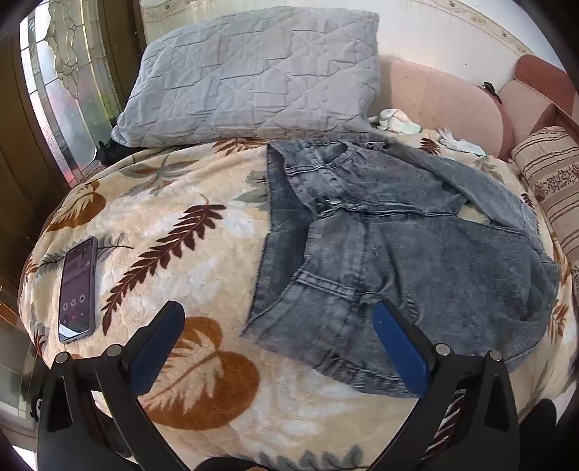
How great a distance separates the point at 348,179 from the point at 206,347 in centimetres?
30.1

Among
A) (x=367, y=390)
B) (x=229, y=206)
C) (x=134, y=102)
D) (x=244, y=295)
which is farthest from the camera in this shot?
(x=134, y=102)

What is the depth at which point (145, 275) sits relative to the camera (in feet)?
0.811

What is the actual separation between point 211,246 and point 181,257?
4.3 centimetres

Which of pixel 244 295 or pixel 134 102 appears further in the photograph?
pixel 134 102

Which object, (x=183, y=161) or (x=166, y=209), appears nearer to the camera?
(x=166, y=209)

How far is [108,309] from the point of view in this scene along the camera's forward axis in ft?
0.697

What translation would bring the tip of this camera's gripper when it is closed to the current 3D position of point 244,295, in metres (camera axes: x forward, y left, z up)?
(0.095, 0.036, -0.028)

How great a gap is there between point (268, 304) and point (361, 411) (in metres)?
0.136

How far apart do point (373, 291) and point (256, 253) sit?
0.456 ft

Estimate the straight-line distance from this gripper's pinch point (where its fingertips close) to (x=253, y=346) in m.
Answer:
0.091

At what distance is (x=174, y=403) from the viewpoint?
0.479 ft

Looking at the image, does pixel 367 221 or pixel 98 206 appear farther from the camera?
pixel 98 206

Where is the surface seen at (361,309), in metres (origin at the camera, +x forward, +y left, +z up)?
(0.187, -0.076, -0.068)

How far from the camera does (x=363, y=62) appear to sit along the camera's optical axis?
334mm

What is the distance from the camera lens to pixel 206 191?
359 mm

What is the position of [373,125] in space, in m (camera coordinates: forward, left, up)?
(0.516, -0.260, 0.303)

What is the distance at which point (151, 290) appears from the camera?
234 mm

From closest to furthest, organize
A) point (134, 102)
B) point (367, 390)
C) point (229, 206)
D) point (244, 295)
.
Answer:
point (367, 390) < point (244, 295) < point (229, 206) < point (134, 102)

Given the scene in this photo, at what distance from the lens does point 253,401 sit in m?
0.150

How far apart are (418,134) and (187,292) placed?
632 mm

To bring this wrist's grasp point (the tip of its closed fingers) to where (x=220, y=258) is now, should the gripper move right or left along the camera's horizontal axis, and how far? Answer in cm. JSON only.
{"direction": "left", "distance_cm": 7.0}

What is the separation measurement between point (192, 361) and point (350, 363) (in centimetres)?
14.5

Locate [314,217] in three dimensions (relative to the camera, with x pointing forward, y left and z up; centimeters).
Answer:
(28.1, -4.6, 2.3)

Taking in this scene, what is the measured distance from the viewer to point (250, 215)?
30.9 cm

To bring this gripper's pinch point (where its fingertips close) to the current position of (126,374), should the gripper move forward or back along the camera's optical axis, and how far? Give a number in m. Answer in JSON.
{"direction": "back", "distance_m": 0.080}

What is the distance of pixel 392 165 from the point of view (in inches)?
13.21
